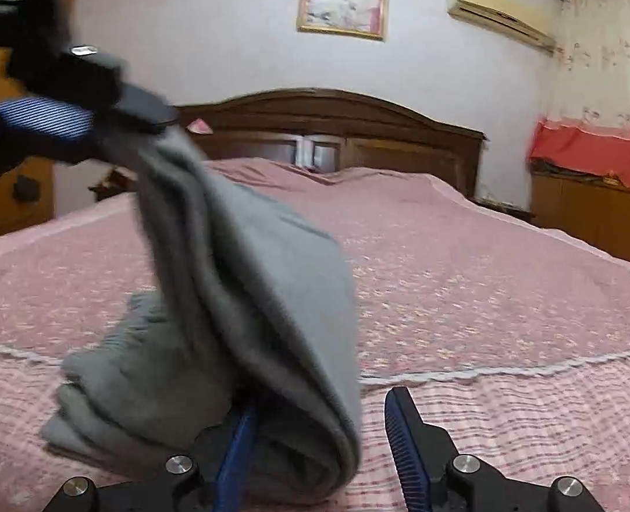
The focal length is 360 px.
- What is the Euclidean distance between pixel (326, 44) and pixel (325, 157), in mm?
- 886 millimetres.
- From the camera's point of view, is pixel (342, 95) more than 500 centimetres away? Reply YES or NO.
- NO.
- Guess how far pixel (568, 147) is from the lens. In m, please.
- 2.140 metres.
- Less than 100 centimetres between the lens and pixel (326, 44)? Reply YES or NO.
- NO.
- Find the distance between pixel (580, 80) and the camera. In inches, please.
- 81.7 inches.
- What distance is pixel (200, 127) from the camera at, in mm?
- 2303 millimetres.
